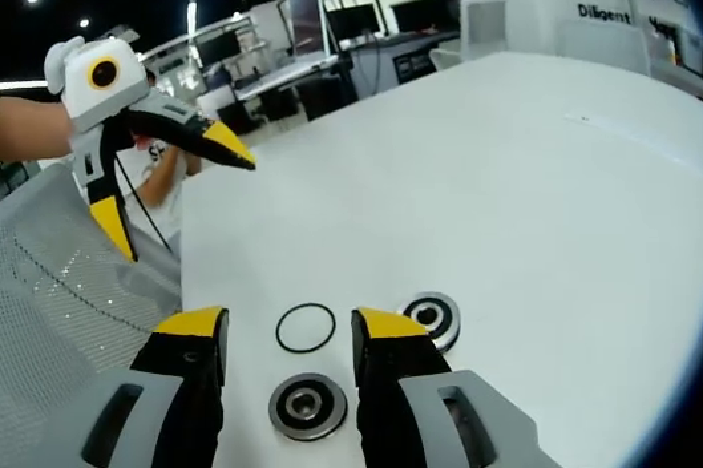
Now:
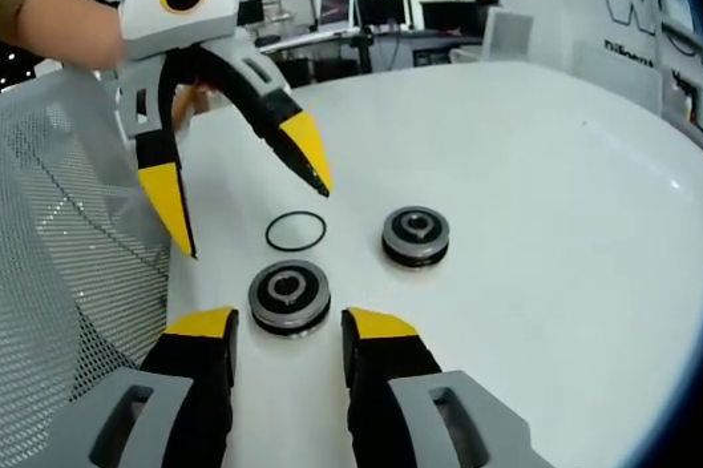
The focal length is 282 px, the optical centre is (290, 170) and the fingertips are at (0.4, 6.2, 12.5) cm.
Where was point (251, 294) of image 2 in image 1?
[271, 407]
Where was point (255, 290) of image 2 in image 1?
[275, 404]
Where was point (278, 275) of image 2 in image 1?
[295, 393]
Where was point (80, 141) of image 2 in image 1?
[75, 239]
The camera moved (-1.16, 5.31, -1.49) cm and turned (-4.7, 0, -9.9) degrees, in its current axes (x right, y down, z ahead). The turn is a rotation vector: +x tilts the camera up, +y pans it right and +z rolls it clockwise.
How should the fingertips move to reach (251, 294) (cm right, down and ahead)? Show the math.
Match in image 1: (271, 407)
Lens distortion: too large to triangulate
Depth by eye: about 13.5 cm
Right of the camera: about -2.0 cm
Down from the camera: about 6.4 cm
From the fingertips = (right, down, depth) - fingertips = (-2.0, 6.4, 13.5) - (0.4, 6.2, 12.5) = (-2.4, 0.2, 1.0) cm
If I closed now, would that point be between the fingertips? maybe
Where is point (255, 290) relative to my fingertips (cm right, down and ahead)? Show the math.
Match in image 1: (275, 404)
Lens distortion: too large to triangulate
Depth by eye: about 13.7 cm
Right of the camera: about -1.8 cm
Down from the camera: about 6.3 cm
From the fingertips = (right, down, depth) - fingertips = (-1.8, 6.3, 13.7) - (0.4, 6.2, 12.5) = (-2.2, 0.1, 1.2) cm
If I closed now, would that point be between the fingertips? maybe
